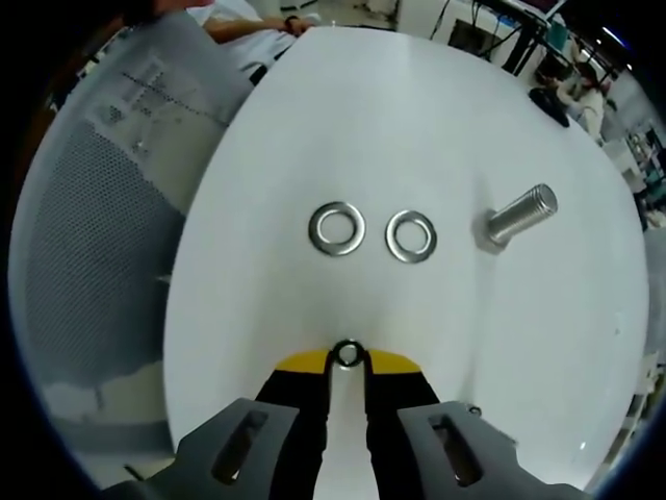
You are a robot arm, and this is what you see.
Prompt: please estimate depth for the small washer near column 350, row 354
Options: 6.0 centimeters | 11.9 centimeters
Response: 11.9 centimeters

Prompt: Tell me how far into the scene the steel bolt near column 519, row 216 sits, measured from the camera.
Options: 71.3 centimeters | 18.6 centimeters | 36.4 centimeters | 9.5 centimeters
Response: 9.5 centimeters

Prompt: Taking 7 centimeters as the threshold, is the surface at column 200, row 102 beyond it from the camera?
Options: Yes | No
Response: Yes

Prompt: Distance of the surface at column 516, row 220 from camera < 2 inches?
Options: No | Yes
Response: No

